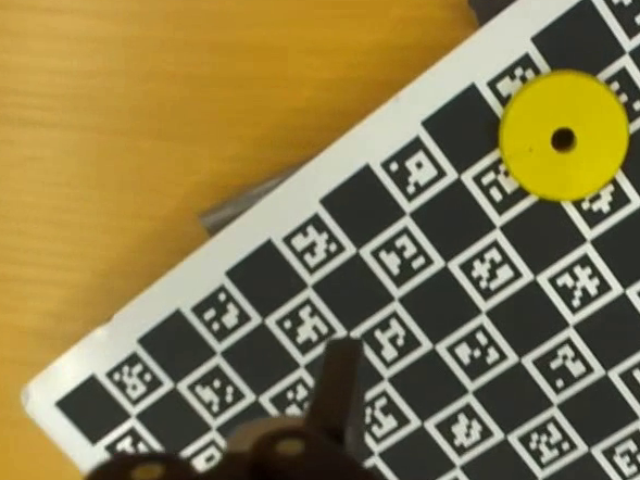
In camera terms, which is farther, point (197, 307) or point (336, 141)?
point (197, 307)

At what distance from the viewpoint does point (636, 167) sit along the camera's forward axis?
0.749 ft

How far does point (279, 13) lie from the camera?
0.263 metres

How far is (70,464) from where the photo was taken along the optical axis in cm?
31.8

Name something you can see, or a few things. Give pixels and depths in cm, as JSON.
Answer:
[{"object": "checkered board", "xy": [515, 279], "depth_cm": 24.5}]

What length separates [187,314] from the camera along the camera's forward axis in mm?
271

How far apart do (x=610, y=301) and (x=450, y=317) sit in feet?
0.167

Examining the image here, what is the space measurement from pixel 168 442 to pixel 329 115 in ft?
0.414

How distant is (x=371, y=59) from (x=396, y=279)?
72mm

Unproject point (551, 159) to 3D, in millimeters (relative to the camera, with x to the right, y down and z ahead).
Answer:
(66, -23, 223)

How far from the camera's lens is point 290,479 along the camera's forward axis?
0.108m

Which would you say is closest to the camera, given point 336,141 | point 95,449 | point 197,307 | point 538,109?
point 538,109

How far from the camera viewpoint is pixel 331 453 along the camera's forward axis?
113 mm

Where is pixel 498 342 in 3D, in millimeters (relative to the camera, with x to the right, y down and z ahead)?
(58, 33, 252)

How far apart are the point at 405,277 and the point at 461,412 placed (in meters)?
0.050

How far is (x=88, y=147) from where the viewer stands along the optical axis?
0.289 meters

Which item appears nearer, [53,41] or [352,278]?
[352,278]

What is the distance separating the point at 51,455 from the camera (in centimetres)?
31.9
